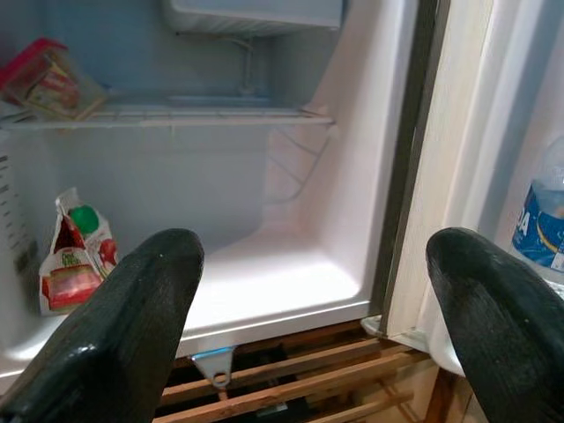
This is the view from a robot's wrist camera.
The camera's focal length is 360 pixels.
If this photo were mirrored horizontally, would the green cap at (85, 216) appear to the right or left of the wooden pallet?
right
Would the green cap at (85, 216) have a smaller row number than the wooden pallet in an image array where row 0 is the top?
yes
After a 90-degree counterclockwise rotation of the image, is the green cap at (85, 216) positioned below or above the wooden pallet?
below
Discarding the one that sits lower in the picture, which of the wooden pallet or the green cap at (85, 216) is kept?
the green cap
